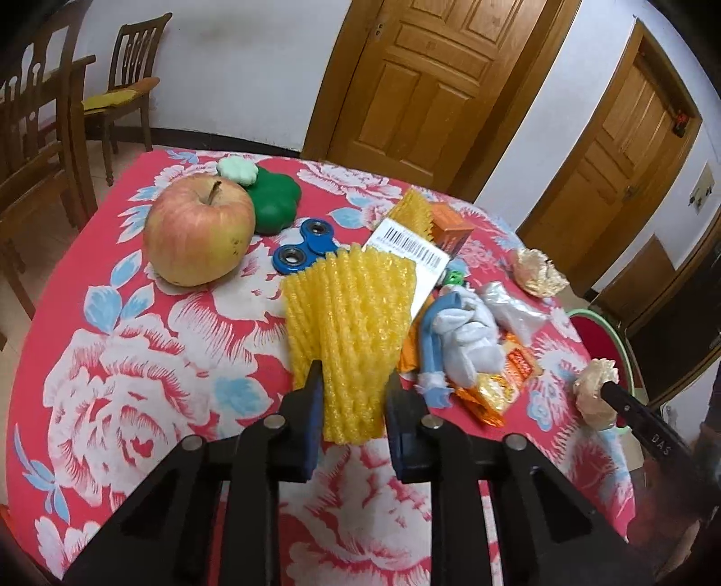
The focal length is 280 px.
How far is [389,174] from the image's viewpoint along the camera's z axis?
1.598 meters

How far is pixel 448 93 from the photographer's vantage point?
1.159 metres

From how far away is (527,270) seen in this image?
0.907 ft

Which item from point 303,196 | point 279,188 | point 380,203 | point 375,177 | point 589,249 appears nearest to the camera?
point 279,188

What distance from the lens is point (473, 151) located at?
1324 millimetres

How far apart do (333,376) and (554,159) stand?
5.452ft

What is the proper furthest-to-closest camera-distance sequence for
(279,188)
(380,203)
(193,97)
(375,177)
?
1. (193,97)
2. (375,177)
3. (380,203)
4. (279,188)

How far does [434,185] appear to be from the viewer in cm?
158.1

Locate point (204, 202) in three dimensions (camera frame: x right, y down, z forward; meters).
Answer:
(-0.087, -0.055, 0.134)

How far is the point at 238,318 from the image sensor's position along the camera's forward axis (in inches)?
6.38

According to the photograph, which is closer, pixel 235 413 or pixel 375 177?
pixel 235 413

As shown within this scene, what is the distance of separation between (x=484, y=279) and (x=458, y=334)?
0.152 metres

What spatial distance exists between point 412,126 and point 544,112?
30.01 inches

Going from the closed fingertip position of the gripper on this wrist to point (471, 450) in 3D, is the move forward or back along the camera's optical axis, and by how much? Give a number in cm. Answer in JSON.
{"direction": "back", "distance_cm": 7.0}

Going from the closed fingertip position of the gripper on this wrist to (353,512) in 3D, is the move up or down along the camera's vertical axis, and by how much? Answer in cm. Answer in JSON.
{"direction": "down", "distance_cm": 7.4}

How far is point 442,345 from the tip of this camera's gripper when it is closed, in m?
0.059

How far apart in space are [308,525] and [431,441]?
0.089 meters

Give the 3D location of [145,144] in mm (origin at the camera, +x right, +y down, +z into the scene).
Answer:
(-1269, -922, 1103)

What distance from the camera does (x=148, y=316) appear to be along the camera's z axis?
5.48 inches

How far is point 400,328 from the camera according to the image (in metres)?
0.123

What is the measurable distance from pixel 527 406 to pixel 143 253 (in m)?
0.329

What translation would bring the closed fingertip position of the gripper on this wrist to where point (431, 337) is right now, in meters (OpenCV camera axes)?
(0.044, -0.011, 0.029)

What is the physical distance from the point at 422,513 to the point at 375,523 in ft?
0.093

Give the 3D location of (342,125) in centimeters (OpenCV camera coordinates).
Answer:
(-8.7, -102.4, 142.2)

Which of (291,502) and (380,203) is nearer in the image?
(291,502)

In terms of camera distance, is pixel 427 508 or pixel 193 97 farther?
pixel 193 97

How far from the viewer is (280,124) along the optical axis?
1208mm
